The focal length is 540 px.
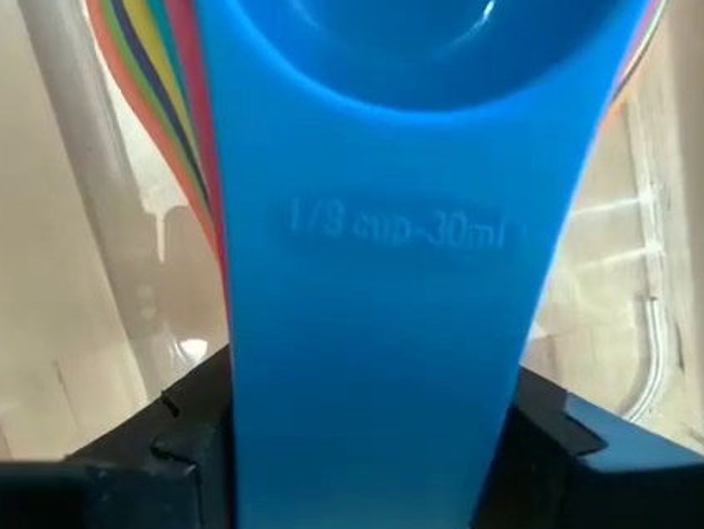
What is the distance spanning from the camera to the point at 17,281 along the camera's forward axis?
0.429ft

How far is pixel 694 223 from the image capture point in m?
0.163

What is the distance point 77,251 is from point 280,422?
0.092 meters

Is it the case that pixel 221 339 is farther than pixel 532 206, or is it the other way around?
pixel 221 339

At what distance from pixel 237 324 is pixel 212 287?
8.2 cm

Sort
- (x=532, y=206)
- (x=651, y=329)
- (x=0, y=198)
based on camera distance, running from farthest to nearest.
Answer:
(x=651, y=329) > (x=0, y=198) > (x=532, y=206)

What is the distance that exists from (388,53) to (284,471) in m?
0.054

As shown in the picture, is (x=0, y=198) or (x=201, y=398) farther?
(x=0, y=198)

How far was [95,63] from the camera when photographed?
0.126 meters

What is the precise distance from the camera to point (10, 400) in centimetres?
13.6

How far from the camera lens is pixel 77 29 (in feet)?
0.405

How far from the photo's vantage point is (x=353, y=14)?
0.056m

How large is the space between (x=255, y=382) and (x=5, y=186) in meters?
0.102

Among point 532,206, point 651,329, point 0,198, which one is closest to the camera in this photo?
point 532,206

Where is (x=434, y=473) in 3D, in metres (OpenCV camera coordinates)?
(0.011, 0.029, 0.076)

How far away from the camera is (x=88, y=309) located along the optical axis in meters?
0.135

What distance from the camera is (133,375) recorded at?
0.462ft

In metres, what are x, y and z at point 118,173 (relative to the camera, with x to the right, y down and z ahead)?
(-0.059, -0.023, 0.131)

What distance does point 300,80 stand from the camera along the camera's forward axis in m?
0.052

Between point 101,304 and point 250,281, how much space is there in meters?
0.094

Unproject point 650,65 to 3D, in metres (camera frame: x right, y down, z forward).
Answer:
(0.080, -0.054, 0.152)

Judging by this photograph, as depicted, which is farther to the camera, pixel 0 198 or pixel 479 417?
pixel 0 198

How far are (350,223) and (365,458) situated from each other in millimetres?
34
